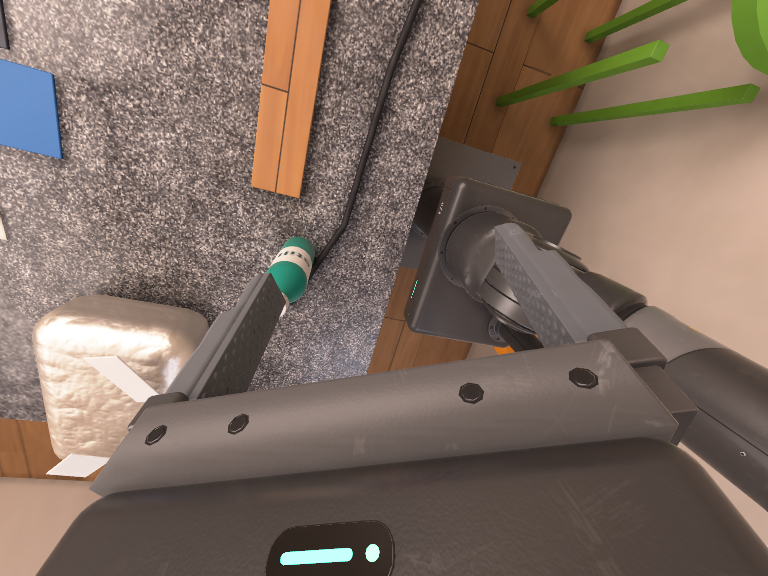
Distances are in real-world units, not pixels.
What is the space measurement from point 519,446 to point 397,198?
2.024ft

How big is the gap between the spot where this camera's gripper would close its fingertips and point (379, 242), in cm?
51.8

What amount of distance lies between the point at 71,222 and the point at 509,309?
78.7 centimetres

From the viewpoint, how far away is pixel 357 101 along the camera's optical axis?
21.82 inches

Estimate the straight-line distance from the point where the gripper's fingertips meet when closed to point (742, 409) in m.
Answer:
0.304

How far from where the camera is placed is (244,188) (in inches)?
23.21

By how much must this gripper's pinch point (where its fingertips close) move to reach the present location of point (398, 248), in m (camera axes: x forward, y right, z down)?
(0.521, 0.033, -0.076)

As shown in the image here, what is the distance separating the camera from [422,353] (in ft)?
5.621

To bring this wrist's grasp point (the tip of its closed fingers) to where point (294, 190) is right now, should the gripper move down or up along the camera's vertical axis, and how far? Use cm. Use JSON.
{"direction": "up", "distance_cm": 17.6}

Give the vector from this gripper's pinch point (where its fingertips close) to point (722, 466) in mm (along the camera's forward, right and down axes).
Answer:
(90, 271, 153)

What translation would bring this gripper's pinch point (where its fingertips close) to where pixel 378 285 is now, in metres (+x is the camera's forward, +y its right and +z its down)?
(0.551, -0.011, 0.005)

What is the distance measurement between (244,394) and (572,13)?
1693 mm

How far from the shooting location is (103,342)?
0.528 meters

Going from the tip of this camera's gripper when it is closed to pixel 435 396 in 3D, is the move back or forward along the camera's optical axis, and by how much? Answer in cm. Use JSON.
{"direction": "back", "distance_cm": 9.3}

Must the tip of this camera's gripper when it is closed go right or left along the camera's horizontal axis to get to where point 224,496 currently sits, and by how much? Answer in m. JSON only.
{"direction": "left", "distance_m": 0.027}

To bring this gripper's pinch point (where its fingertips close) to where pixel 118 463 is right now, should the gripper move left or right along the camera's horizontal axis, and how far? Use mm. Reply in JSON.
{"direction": "left", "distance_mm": 56}

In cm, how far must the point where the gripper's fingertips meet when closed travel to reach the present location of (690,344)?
31.0

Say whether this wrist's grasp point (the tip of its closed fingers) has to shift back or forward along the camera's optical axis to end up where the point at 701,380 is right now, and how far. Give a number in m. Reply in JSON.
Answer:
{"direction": "forward", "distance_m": 0.103}

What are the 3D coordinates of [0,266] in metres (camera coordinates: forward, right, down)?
(0.593, -0.740, -0.041)

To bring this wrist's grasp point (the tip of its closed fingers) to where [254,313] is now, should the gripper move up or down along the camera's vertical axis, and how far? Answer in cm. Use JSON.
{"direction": "down", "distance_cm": 2.2}
